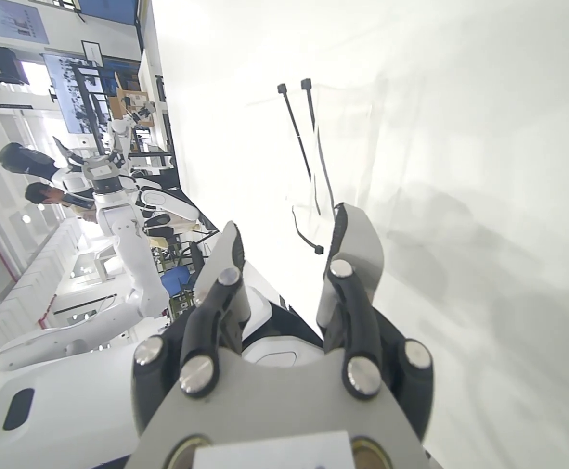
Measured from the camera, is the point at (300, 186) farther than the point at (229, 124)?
No.
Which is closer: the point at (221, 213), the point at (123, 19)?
The point at (221, 213).
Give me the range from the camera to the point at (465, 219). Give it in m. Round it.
0.09 metres.
